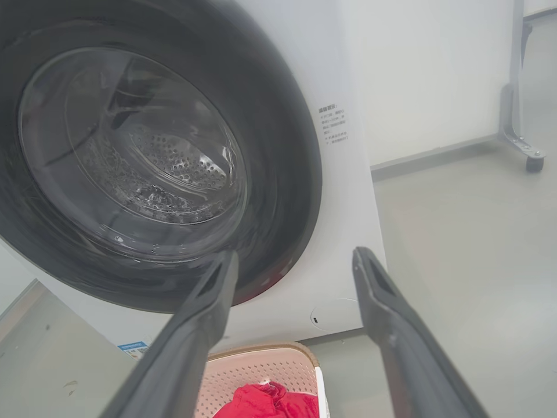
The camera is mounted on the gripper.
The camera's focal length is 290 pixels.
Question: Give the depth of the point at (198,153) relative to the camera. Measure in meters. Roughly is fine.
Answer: approx. 0.42 meters

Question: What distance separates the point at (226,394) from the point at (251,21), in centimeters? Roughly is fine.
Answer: approx. 59 centimeters

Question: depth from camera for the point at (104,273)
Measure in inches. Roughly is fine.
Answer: approx. 17 inches

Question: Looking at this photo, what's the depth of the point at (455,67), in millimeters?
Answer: approx. 828 millimeters

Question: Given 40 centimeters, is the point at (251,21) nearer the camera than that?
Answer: yes

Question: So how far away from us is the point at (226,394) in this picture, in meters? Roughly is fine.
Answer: approx. 0.52 meters

